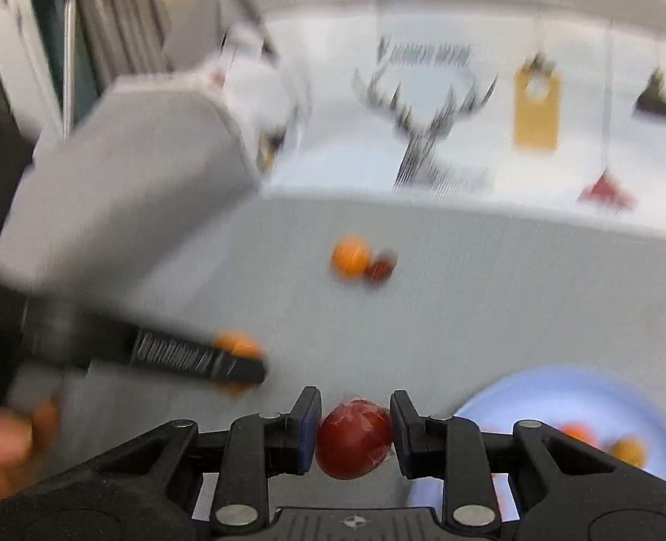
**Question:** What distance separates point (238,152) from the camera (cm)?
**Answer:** 48.3 cm

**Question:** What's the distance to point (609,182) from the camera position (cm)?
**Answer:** 42.0 cm

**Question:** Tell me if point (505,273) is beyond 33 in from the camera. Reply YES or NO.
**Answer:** NO

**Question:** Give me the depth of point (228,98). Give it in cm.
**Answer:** 45.6 cm

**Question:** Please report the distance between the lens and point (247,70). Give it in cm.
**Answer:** 50.2 cm

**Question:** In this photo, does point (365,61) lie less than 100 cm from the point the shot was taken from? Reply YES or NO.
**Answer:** YES

